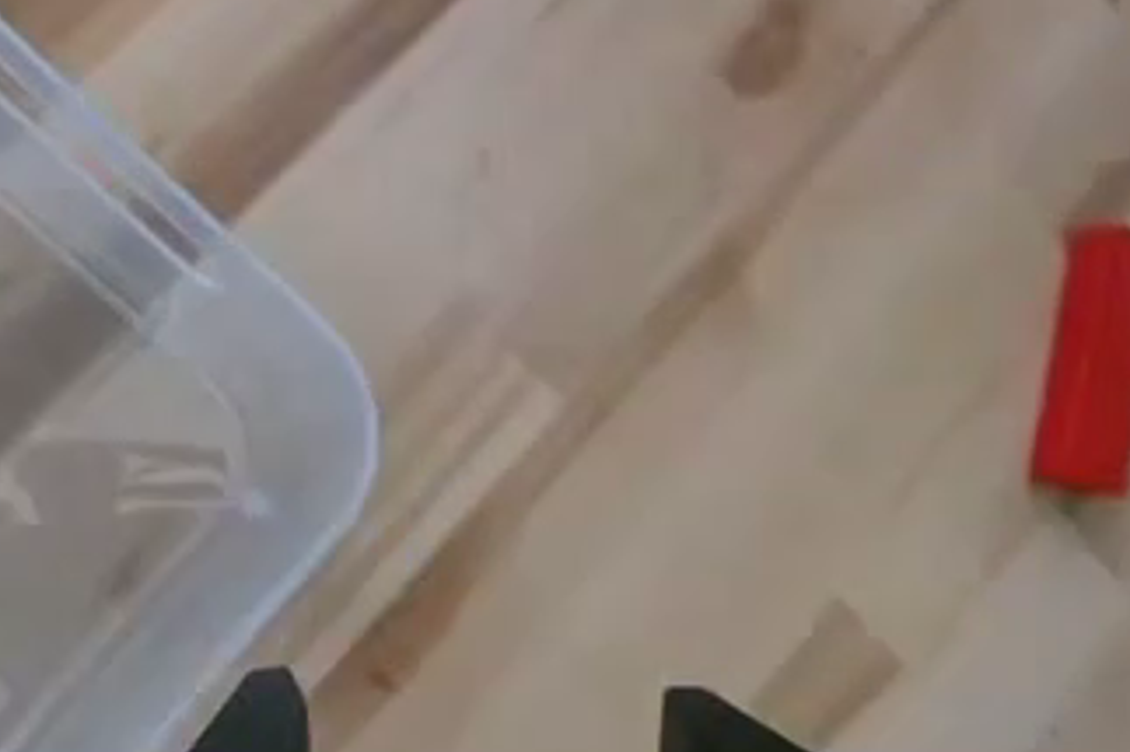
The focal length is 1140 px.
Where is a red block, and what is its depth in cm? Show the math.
Location: (1117, 257)
Opposite edges: (1078, 491), (1123, 226)
Span in pixels = √((1123 - 1078)² + (491 - 226)²) = 269 px
True span ≈ 7.5 cm
Distance = focal length × true span / span in pixels = 1140 × 7.5 / 269 = 31.8 cm
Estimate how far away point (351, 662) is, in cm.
27.1
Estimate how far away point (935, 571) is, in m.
0.321
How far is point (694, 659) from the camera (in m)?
0.299
